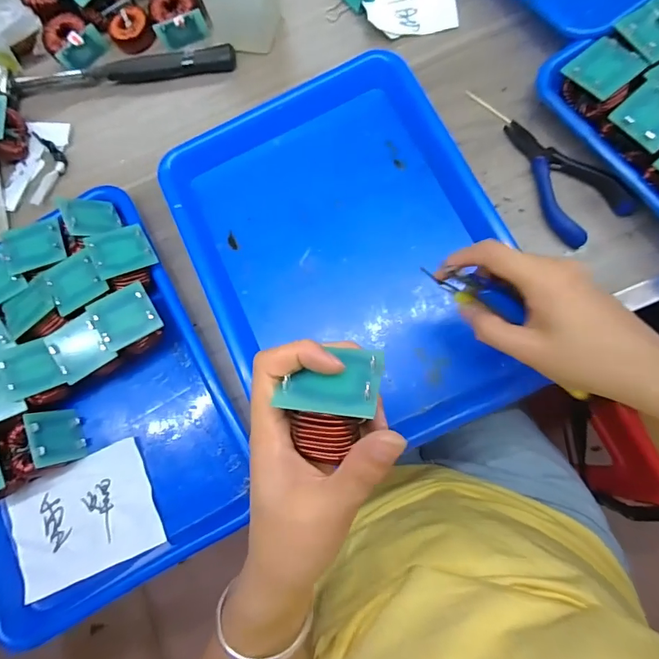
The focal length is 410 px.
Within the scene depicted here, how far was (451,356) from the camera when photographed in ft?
1.118

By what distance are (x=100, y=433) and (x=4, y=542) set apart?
11.4cm

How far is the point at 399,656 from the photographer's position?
226 millimetres

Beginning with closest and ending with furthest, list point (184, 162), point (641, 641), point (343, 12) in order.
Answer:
point (641, 641), point (184, 162), point (343, 12)

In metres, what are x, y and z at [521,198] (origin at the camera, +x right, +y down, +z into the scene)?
(0.172, -0.117, 0.365)

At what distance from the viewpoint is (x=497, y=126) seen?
377 millimetres

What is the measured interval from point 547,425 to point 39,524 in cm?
62.7

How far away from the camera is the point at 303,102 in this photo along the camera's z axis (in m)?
0.383

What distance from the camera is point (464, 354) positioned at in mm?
336

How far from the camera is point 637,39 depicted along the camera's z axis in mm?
323

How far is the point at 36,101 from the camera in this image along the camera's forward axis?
45.2 cm

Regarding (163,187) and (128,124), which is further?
(128,124)

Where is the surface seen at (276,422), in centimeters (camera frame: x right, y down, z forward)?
(-2.4, 4.3, 18.9)

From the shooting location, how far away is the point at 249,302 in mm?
375

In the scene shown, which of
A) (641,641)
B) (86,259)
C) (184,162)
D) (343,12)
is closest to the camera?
(641,641)

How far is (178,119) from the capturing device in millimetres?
441

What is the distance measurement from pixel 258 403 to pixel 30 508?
31.5 centimetres

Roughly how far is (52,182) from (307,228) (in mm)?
273

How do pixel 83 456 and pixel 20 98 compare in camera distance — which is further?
pixel 20 98

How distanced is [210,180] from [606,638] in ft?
1.457

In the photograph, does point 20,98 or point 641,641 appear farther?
point 20,98

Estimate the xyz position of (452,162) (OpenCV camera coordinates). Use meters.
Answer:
(0.107, -0.144, 0.353)

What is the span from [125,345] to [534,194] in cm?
37.6
